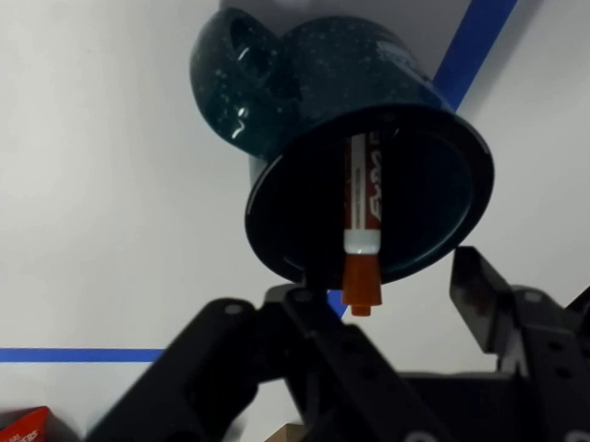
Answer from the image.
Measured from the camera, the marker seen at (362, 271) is 8 in away.
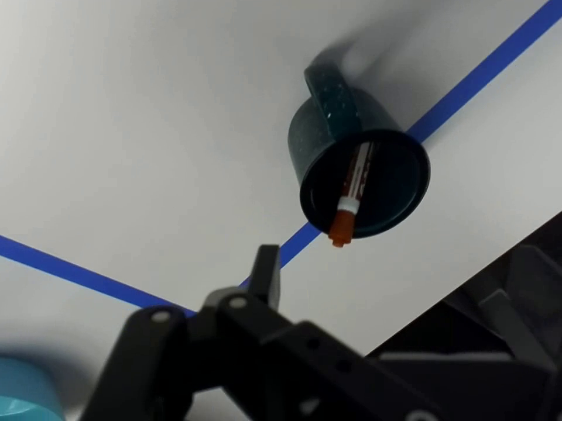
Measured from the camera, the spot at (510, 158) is 18 in away.
